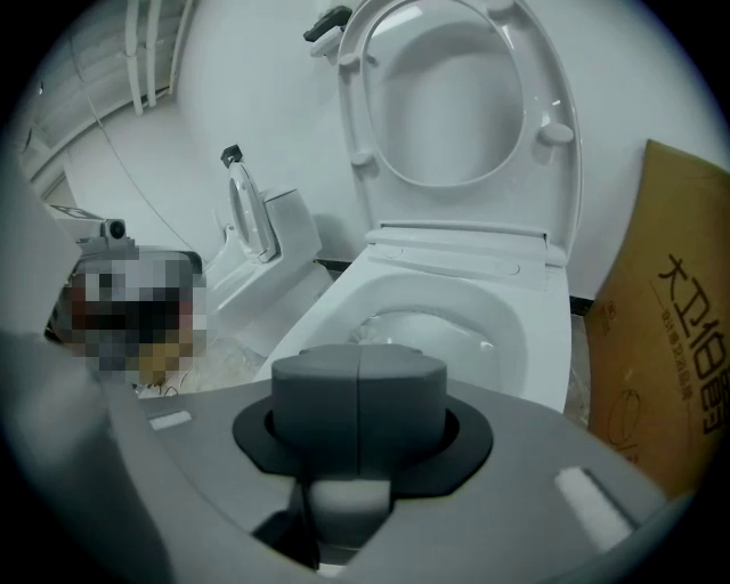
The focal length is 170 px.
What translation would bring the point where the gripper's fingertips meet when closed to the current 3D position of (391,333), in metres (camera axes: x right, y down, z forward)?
(0.064, 0.048, 0.259)

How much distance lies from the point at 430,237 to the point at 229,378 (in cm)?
116.7

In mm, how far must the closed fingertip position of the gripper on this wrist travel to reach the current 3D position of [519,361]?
173

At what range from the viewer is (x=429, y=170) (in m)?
0.265

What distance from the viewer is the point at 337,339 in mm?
281

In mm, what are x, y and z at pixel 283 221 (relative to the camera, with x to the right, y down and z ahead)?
(-333, -265, 633)

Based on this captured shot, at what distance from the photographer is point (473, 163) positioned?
215 millimetres

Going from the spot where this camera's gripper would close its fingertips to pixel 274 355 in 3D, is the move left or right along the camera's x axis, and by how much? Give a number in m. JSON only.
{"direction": "left", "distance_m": 0.131}

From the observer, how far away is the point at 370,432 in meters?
0.055

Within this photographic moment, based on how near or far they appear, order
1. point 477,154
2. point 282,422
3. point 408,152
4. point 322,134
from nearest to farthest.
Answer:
point 282,422 → point 477,154 → point 408,152 → point 322,134

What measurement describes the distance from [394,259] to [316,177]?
702mm

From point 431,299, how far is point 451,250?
0.092 meters

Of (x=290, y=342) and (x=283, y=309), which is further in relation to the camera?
(x=283, y=309)

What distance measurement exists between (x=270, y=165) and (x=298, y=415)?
1223mm

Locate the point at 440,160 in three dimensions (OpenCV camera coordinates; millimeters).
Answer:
(130, -221, 245)

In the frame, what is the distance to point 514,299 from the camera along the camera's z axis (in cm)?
17.9

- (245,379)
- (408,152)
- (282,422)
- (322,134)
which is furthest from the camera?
(245,379)

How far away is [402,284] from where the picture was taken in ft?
1.005

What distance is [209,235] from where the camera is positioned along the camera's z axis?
1.205m

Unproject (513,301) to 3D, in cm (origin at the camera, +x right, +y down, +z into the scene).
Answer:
(18.7, 1.8, 17.8)

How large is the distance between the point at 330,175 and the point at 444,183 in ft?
2.001

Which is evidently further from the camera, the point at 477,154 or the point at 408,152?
the point at 408,152

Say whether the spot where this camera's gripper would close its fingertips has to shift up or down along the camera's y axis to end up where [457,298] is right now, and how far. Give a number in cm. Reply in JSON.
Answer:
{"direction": "up", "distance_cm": 3.5}

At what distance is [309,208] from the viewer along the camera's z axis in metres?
0.895

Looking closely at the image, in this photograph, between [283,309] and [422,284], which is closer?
[422,284]

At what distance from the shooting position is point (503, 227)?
0.213 m

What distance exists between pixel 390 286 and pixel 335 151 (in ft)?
2.099
